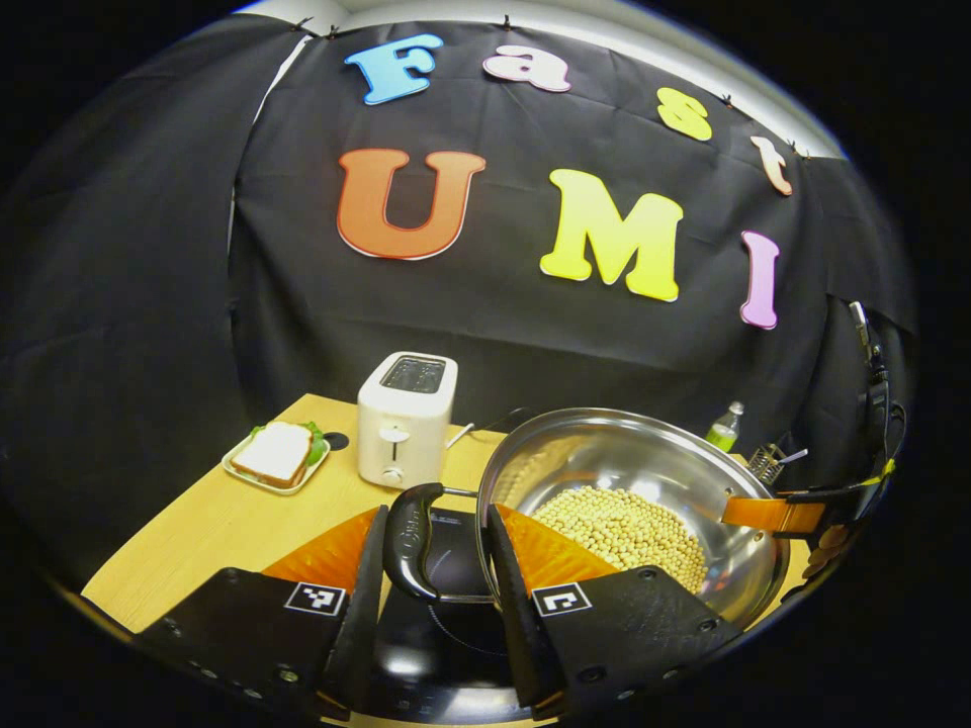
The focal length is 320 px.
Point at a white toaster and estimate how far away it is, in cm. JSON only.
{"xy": [407, 420], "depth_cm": 38.4}
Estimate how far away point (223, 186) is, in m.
0.482
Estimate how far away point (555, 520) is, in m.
0.199
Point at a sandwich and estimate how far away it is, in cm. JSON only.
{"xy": [276, 457], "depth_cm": 39.1}
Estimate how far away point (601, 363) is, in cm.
65.0
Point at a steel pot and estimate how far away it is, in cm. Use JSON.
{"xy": [644, 476], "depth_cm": 22.5}
